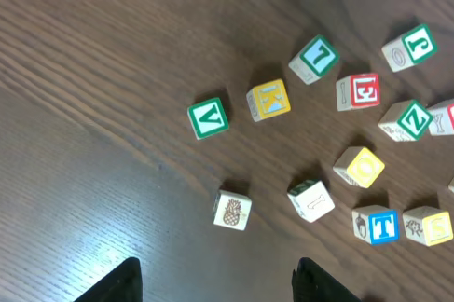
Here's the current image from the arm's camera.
Q: Given the fingertips' 20 inches straight-line range, does the cube @ <309, 197> lie out of range? Write 1 for yes and 0 for no.
A: 0
Q: If the cube @ <309, 197> were slid to the block @ <316, 59>, which way would it move in the image, down or up?
A: Up
Q: Is the block @ <316, 59> to the left or right of the gripper in the image?
A: Right
